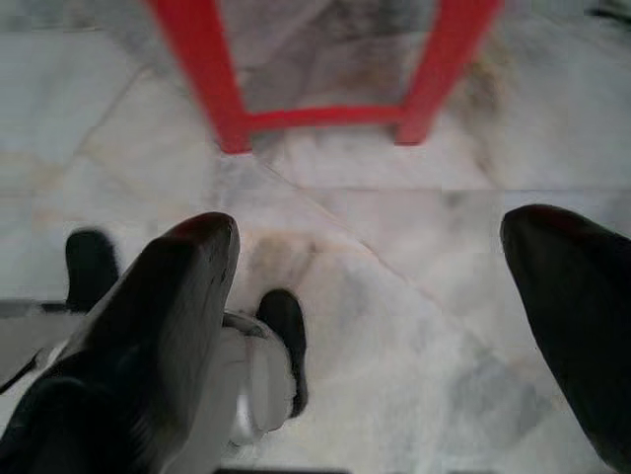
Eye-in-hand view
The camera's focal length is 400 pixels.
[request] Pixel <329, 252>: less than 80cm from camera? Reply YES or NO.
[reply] YES.
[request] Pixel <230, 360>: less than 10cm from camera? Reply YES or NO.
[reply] NO.
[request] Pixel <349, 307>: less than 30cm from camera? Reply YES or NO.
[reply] NO.
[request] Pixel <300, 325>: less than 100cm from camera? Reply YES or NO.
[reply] YES.
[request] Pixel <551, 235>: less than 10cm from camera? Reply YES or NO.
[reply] YES.
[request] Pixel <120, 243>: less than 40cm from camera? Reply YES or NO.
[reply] NO.
